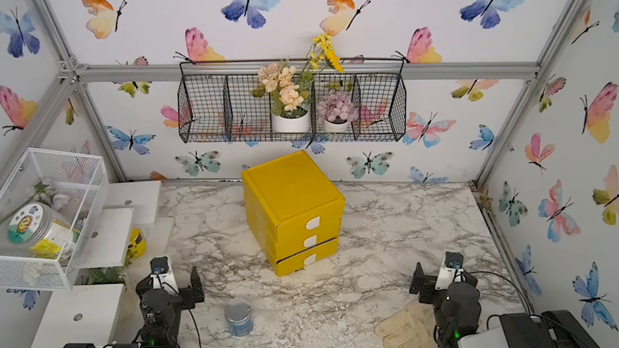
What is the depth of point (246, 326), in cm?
87.5
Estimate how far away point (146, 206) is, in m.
0.967
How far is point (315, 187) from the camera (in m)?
0.923
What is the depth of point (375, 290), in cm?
99.1
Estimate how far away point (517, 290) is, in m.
0.985
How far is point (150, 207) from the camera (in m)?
0.981
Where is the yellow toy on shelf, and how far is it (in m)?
(137, 241), 0.994 m
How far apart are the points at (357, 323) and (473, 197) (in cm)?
60.1
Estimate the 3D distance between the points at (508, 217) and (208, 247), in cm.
90.4
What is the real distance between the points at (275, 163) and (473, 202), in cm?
66.9
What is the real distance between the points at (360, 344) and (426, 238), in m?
0.393
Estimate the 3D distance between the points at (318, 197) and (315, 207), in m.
0.031
